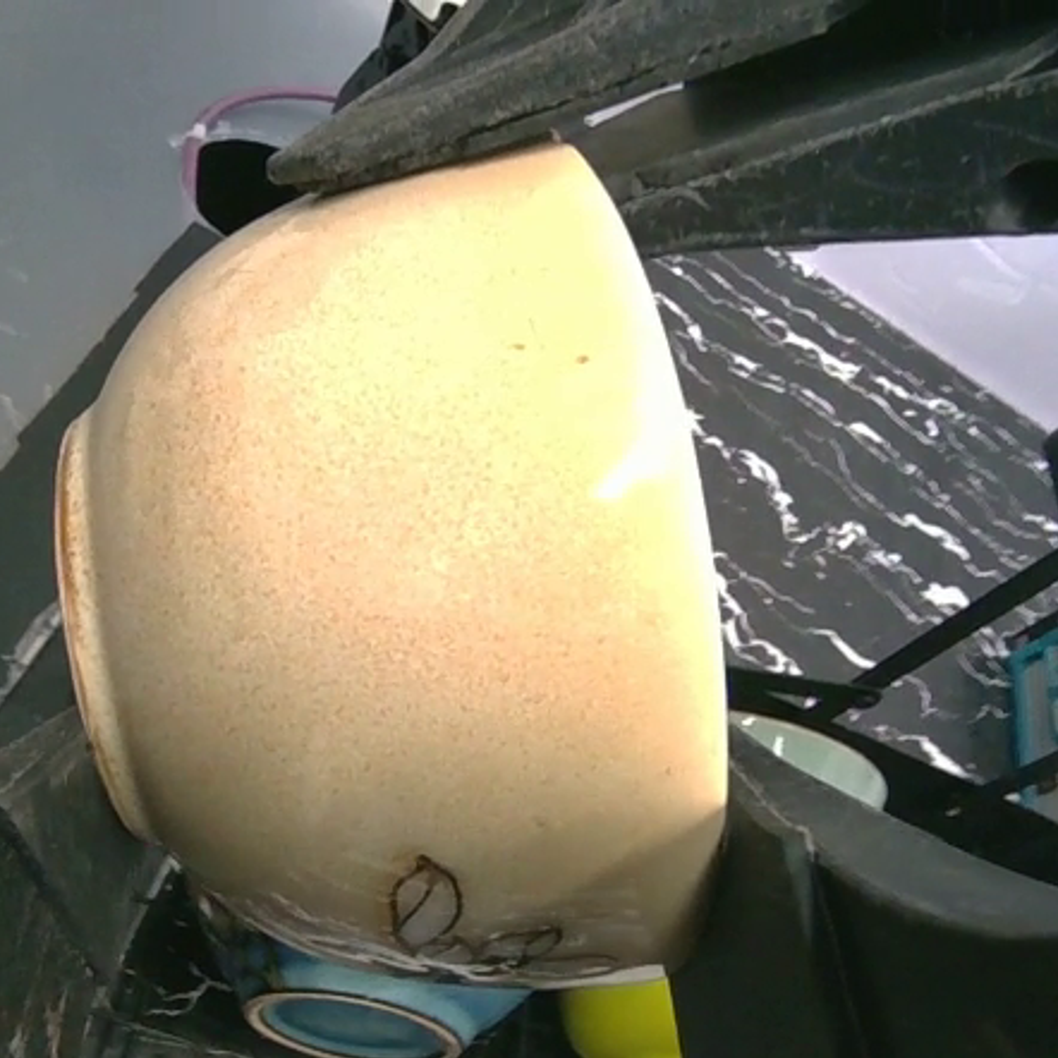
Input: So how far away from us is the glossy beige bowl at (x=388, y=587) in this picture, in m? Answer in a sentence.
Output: The z-distance from the camera to the glossy beige bowl at (x=388, y=587) is 0.094 m.
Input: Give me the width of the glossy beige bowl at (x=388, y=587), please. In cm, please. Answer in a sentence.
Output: The glossy beige bowl at (x=388, y=587) is approximately 6.5 cm in width.
